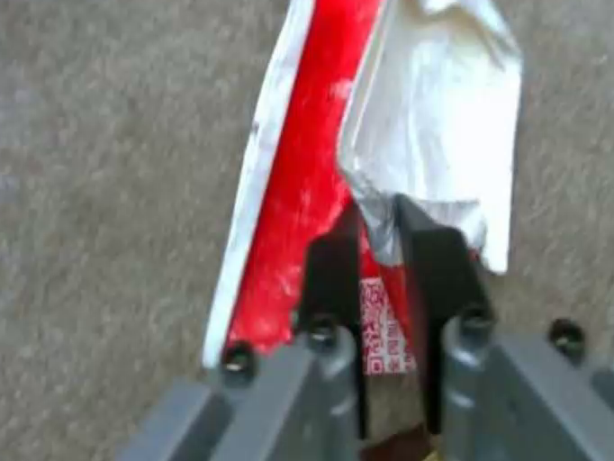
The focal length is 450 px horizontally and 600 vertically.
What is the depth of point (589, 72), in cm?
20.7
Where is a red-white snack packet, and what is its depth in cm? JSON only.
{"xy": [389, 97], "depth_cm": 16.2}
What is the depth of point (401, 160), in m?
0.157
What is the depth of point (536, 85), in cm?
20.1
